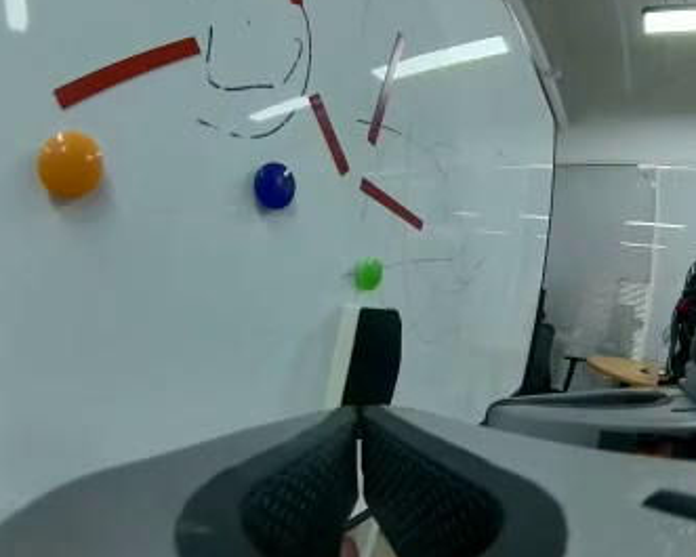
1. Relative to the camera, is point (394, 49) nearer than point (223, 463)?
No
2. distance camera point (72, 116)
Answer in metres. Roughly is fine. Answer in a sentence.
The distance between the camera and point (72, 116) comes out to 0.11 m.
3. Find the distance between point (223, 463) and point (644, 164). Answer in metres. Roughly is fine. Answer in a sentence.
The vector from point (223, 463) to point (644, 164) has a length of 3.49 m.
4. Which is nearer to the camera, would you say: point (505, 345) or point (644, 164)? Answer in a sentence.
Checking point (505, 345) against point (644, 164), the one with less depth is point (505, 345).
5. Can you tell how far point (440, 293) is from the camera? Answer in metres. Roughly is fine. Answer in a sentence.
Seen from the camera, point (440, 293) lies at a depth of 0.39 m.
